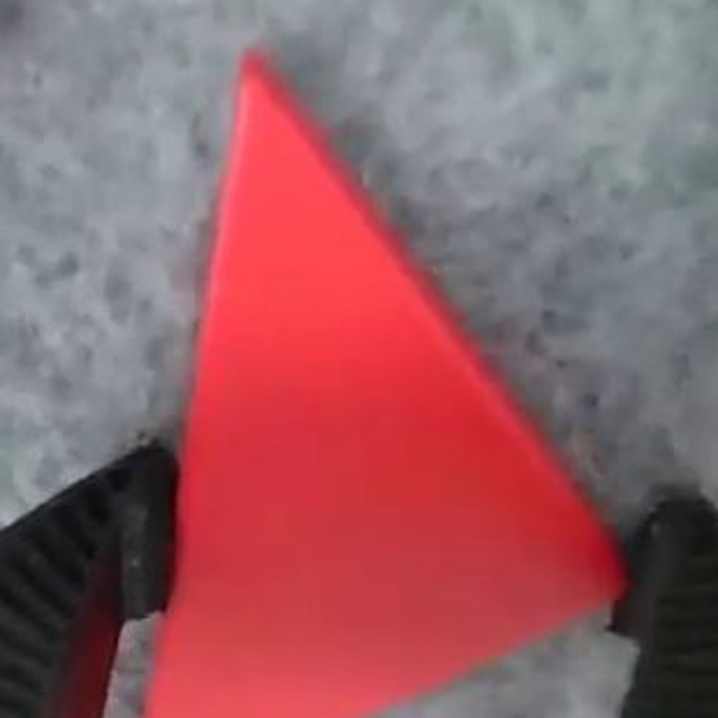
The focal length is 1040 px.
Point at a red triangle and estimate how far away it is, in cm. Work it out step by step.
Pixel: (385, 531)
Endpoints: (186, 436), (576, 492)
Span in pixels = sqrt((576 - 186)^2 + (492 - 436)^2) = 394 px
Actual span ≈ 4.2 cm
Distance from the camera = focal length * actual span / span in pixels = 1040 * 4.2 / 394 = 11.1 cm
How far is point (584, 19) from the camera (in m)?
0.092
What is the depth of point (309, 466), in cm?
11.2
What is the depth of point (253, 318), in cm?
10.4
